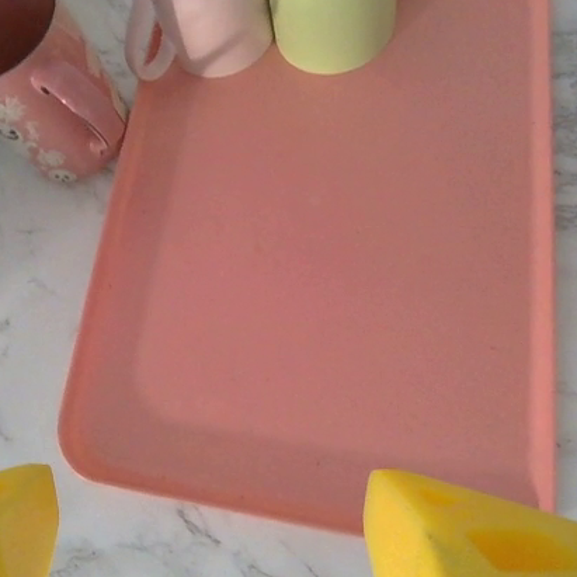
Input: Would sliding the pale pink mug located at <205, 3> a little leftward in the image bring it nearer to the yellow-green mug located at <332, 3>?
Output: no
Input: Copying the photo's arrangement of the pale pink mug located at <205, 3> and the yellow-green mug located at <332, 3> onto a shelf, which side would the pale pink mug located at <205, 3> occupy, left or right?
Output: left
